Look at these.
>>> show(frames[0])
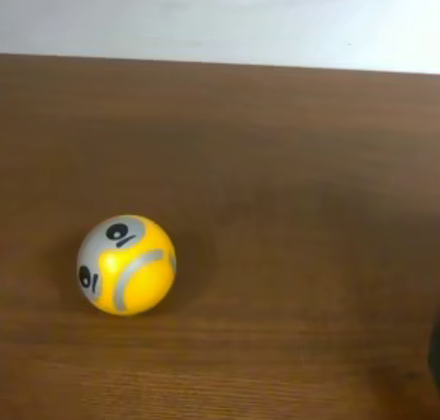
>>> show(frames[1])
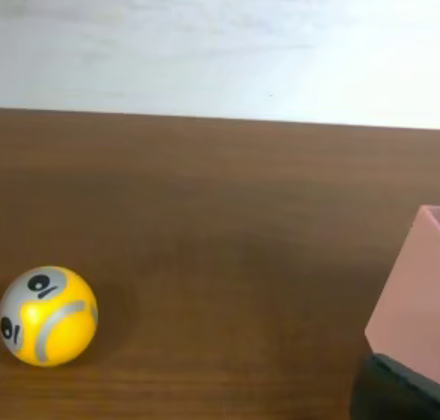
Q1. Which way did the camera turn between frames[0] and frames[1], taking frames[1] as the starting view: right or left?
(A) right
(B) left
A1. B

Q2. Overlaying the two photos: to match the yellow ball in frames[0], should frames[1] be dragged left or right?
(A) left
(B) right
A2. B

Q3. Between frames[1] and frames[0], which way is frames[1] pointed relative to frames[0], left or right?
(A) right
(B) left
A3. A

